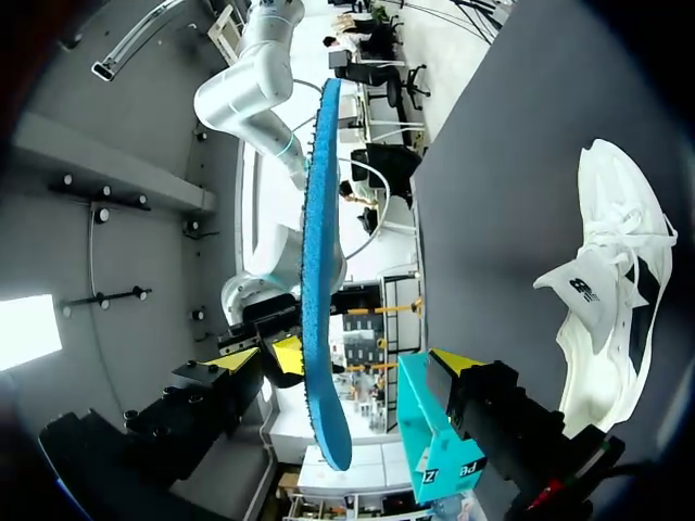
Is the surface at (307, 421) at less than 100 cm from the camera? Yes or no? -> No
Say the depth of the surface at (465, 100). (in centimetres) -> Estimated at 36.6 cm.
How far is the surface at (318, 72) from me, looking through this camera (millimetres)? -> Around 3129 mm.
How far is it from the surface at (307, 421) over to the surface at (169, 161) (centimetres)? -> Somewhere around 441.0 cm.
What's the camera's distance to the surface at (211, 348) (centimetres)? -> 288.8 cm or so.
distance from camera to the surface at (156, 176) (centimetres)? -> Around 161.1 cm.
